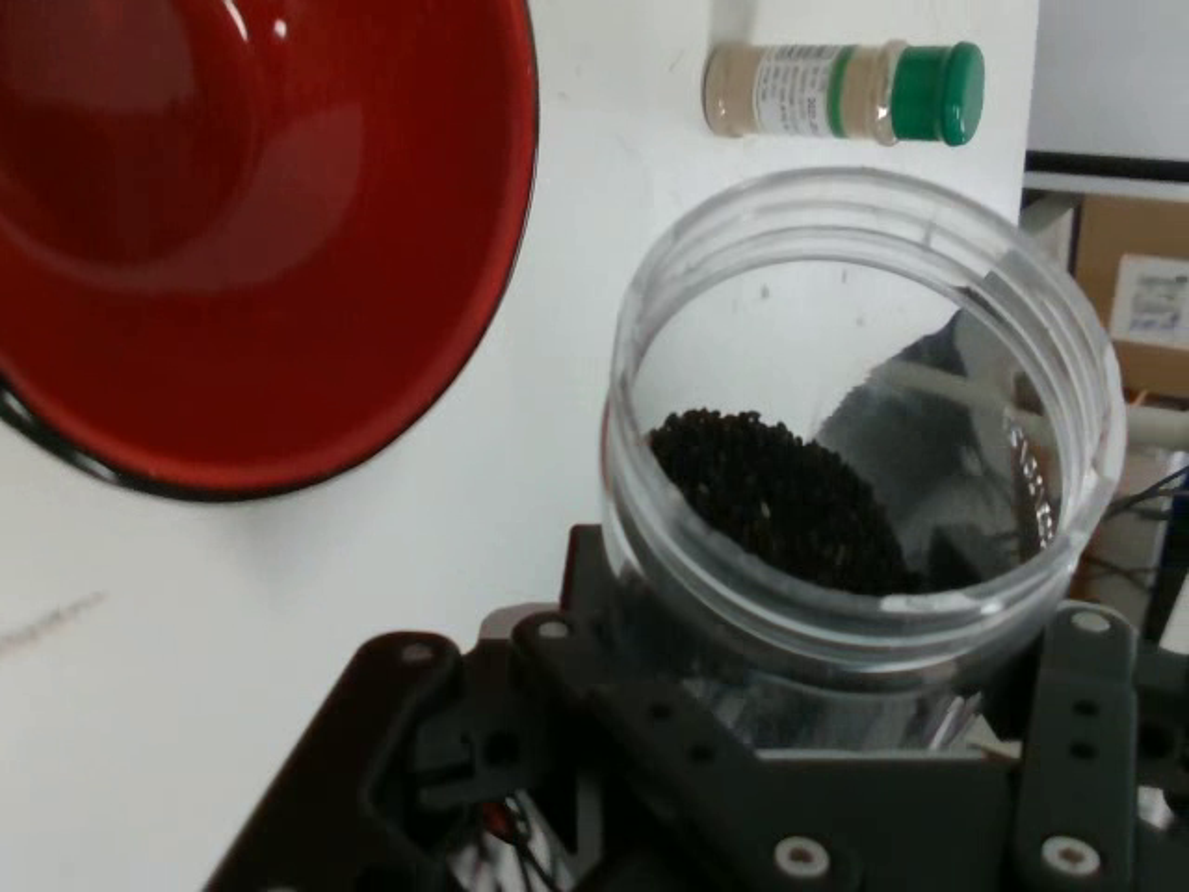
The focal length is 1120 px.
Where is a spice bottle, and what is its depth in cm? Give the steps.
Pixel: (894, 91)
Edge pixels: (704, 88), (981, 95)
Size in pixels = √((981 − 704)² + (95 − 88)²) = 277 px
True size ≈ 10.4 cm
Depth = focal length × true size / size in pixels = 1120 × 10.4 / 277 = 42.1 cm
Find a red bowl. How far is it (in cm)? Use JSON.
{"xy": [266, 196], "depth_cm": 27.6}
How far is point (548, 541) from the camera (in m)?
0.420
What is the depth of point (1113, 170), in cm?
90.4
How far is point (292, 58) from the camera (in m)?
0.272
